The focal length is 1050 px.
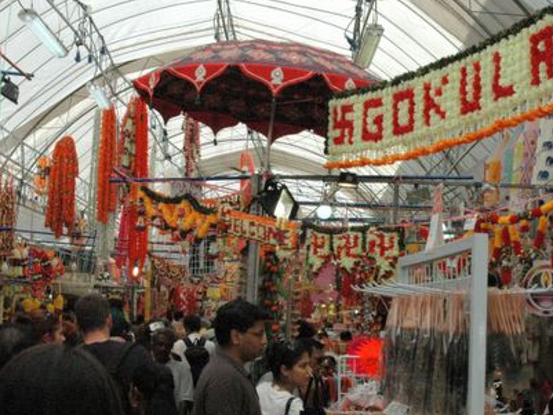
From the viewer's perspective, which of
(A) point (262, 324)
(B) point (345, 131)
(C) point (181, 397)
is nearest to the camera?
(A) point (262, 324)

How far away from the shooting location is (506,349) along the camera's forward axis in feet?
12.2

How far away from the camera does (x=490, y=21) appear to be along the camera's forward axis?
49.0 ft

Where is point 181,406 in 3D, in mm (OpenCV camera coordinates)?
(-699, 1459, 7664)

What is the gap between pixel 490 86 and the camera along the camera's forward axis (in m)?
4.85

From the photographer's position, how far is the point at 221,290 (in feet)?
72.9

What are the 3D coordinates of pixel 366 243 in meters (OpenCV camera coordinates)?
(0.95, 0.38, 11.15)

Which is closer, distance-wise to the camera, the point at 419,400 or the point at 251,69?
the point at 419,400

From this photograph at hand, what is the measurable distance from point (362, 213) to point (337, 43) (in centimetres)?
1739

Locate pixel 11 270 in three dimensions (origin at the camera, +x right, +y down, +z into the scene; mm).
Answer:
(-3832, 918, 14999)

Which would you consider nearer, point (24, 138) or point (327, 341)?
point (327, 341)

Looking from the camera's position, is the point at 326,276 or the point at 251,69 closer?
the point at 251,69

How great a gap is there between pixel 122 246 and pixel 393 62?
645cm

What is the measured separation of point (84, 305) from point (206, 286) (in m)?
22.4

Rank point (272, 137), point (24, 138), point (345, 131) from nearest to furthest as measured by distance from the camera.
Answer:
1. point (345, 131)
2. point (272, 137)
3. point (24, 138)

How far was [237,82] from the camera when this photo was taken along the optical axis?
33.3ft

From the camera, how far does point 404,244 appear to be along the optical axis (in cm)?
1110

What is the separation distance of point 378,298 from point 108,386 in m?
12.5

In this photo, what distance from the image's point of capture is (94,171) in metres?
15.2

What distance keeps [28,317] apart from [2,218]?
13.3 feet

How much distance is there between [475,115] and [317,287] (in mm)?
12076

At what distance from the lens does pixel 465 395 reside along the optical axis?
143 inches

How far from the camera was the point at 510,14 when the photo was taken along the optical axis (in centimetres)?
1415
